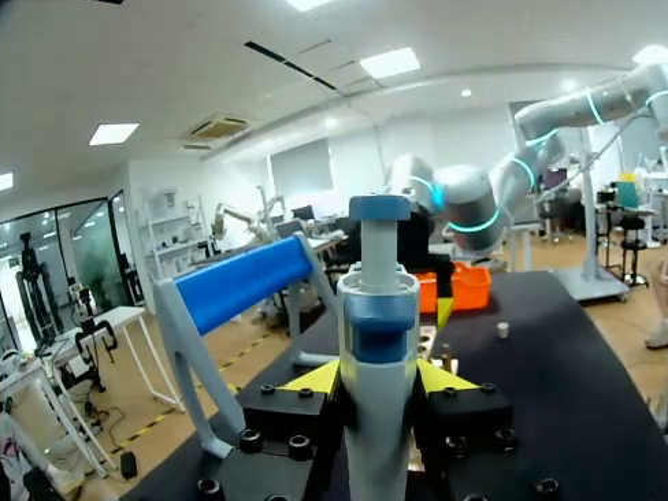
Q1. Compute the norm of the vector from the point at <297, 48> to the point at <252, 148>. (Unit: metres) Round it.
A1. Best guess: 3.44 metres.

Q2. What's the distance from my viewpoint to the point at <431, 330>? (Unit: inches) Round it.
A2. About 17 inches from the camera.

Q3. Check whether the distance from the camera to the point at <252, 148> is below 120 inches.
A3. No.

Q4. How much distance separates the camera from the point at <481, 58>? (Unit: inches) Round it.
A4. Depth: 105 inches.

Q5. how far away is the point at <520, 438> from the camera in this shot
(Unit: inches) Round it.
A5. Looks like 10 inches.

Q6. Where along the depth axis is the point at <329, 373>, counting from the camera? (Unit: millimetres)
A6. That's 90 millimetres.

